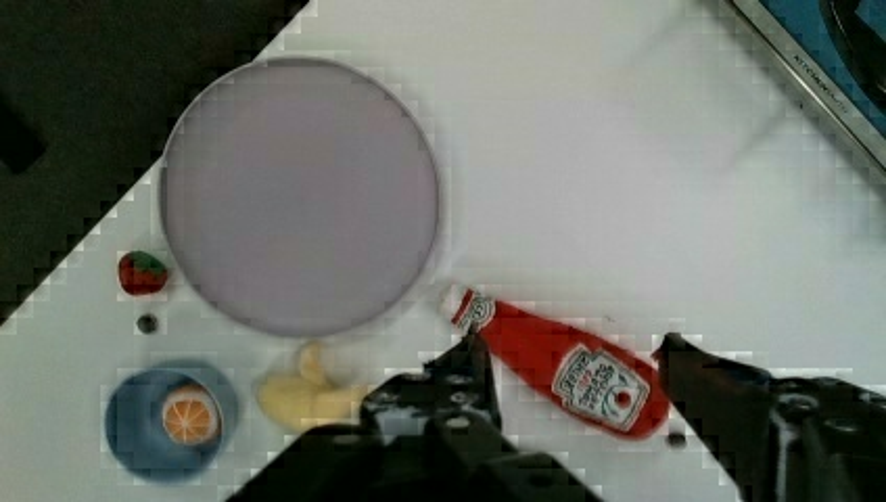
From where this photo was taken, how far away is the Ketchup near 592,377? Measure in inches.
I'd say 21.8 in.

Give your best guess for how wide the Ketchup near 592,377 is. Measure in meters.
Probably around 0.064 m.

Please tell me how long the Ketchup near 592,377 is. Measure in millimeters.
Maybe 211 mm.

